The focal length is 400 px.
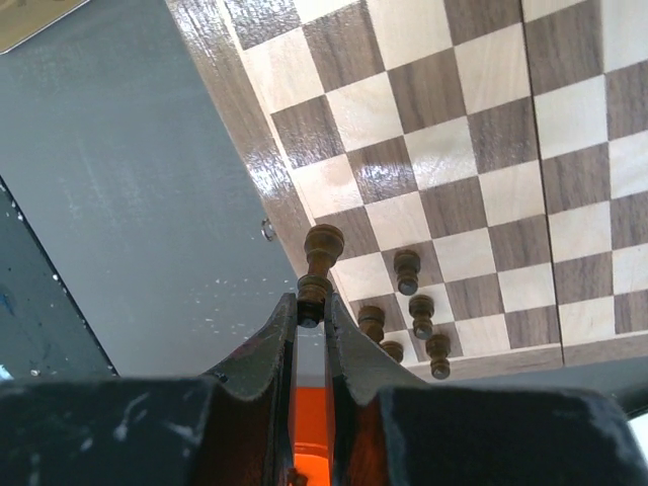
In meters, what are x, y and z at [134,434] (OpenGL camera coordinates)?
(-0.015, -0.015, -0.032)

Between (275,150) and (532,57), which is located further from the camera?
(275,150)

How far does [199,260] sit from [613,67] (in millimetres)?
257

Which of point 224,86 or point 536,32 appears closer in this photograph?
point 536,32

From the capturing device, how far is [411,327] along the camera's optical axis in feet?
0.84

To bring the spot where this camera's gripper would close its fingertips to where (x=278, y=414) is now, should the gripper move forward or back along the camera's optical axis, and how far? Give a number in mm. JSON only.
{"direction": "back", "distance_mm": 75}

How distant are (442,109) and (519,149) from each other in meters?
0.04

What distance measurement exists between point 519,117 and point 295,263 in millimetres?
142

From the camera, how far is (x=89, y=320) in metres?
0.34

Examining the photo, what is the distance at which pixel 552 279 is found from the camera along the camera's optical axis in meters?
0.22

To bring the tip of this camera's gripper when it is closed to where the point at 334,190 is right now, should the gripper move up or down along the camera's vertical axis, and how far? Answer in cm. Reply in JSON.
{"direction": "up", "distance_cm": 5.0}

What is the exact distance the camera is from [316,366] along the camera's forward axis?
32.4 centimetres

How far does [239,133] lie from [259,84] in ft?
0.09

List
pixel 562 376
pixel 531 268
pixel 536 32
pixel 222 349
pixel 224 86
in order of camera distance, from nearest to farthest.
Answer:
pixel 536 32
pixel 224 86
pixel 531 268
pixel 562 376
pixel 222 349

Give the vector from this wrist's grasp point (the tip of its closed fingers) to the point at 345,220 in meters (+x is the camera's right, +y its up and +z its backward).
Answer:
(0.016, 0.035, -0.073)

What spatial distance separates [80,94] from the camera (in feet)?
0.77

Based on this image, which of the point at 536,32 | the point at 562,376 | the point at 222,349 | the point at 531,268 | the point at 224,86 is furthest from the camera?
the point at 222,349

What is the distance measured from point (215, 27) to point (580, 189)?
19.1 cm

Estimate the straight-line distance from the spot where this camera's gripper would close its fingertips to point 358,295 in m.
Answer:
0.10

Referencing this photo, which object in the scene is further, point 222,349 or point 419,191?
point 222,349

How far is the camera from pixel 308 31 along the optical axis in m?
0.18

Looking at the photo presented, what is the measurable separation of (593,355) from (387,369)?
231 millimetres

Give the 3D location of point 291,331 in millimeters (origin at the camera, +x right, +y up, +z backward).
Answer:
(-9, -23, -107)

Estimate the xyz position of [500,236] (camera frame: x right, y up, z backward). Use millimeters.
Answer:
(95, 5, -212)

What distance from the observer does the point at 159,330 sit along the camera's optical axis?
12.99 inches

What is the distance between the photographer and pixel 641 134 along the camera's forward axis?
0.579 feet

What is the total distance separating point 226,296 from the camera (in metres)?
0.30
